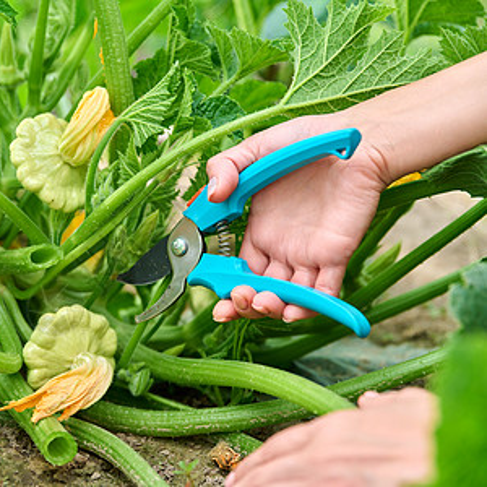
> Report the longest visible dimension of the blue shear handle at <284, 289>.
0.118 m
